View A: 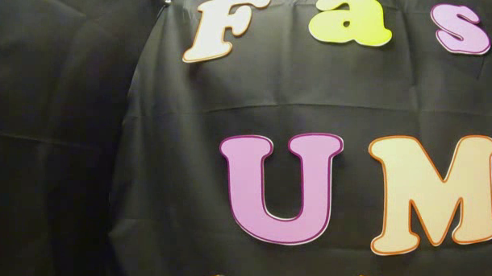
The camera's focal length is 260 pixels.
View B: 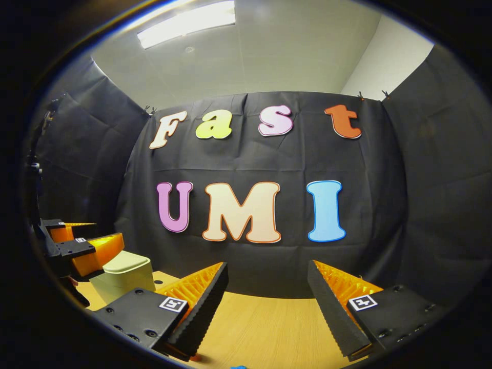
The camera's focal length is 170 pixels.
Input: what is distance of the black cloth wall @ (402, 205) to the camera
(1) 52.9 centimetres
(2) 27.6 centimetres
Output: 1
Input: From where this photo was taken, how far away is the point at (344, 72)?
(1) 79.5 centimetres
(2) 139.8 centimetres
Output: 2
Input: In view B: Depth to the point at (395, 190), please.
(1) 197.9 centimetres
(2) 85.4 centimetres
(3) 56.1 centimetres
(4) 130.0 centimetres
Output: 3
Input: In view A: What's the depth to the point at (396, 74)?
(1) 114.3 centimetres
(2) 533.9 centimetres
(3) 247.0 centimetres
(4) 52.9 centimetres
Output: 4
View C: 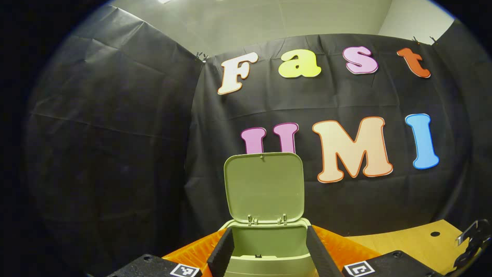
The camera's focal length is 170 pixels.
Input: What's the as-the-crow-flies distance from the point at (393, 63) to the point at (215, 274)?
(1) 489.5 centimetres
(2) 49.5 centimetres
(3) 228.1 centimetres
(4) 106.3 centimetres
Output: 4
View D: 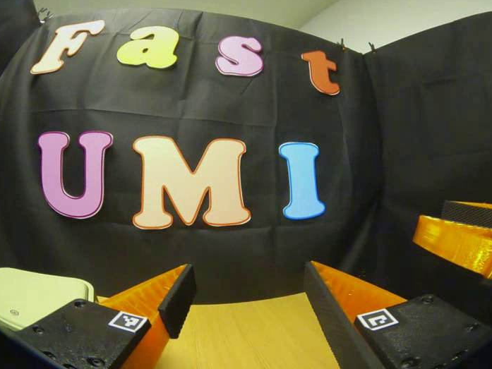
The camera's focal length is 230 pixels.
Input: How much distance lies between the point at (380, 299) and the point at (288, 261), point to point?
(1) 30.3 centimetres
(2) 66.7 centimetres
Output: 2
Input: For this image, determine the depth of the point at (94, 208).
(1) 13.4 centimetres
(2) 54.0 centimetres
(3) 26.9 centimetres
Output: 2
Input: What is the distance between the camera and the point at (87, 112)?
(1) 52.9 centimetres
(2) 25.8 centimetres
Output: 1
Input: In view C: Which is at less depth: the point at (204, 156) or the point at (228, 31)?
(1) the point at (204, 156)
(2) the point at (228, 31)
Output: 1
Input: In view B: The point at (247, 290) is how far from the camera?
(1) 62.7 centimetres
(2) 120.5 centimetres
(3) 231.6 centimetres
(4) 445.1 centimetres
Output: 1
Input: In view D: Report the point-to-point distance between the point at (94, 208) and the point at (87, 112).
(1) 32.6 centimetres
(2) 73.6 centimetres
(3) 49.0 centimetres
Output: 1
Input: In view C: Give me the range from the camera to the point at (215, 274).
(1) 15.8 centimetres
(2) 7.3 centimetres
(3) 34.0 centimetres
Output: 2
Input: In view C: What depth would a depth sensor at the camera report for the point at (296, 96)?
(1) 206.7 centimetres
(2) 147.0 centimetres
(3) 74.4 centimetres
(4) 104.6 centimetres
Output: 3
